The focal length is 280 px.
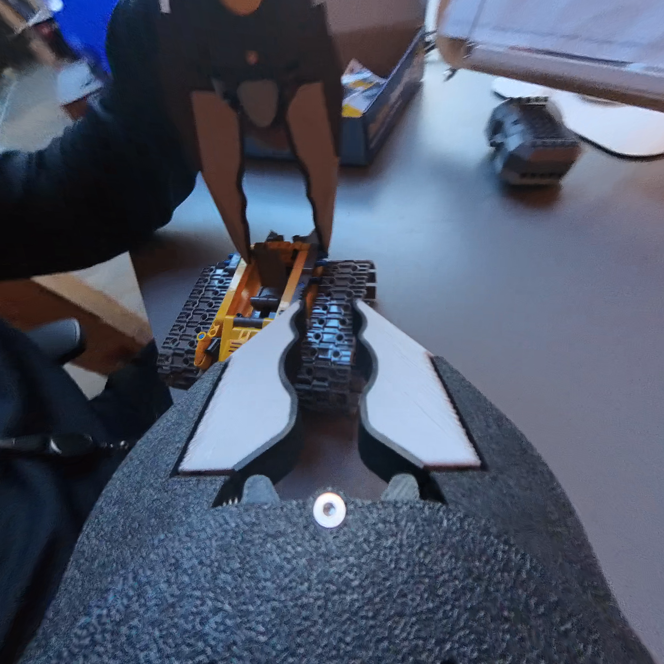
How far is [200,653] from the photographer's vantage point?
0.121 feet

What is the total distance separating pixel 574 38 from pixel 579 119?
0.097 meters

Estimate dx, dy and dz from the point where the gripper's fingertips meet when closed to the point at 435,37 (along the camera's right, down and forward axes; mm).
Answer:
(118, -322, 165)

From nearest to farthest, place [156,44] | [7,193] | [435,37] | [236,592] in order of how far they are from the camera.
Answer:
1. [236,592]
2. [156,44]
3. [7,193]
4. [435,37]

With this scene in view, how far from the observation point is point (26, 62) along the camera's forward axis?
4015 millimetres

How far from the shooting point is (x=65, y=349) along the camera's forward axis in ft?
1.176

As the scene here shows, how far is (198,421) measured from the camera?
7.3 cm

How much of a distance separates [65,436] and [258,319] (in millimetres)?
197

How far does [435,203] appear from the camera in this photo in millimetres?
296

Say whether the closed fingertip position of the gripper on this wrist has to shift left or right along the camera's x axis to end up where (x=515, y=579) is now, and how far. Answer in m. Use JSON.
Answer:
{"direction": "right", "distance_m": 0.029}

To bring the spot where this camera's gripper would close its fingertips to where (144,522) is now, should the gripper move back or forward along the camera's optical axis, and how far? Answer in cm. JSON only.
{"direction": "back", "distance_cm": 10.0}

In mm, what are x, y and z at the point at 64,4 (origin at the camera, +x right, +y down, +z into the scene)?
(-417, -510, 434)

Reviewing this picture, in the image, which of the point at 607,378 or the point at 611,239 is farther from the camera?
the point at 611,239

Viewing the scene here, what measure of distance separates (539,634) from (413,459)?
30 mm

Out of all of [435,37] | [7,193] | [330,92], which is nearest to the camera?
[330,92]

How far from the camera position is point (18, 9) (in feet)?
7.498

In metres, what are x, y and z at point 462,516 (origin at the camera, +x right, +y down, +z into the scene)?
(0.024, 0.034, 0.051)

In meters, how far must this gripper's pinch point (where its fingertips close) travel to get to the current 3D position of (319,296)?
0.043

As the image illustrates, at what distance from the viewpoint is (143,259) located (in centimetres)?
36.2

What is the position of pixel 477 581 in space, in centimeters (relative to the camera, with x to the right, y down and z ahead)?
(2.3, 3.9, 4.3)

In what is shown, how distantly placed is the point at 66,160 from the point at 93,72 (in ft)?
1.825

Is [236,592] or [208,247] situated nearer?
[236,592]

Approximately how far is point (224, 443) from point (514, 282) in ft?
0.824

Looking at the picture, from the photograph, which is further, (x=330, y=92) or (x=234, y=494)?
(x=330, y=92)

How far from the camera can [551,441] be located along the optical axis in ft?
0.570

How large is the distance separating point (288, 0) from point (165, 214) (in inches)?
9.78

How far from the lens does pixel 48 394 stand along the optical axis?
24.8cm
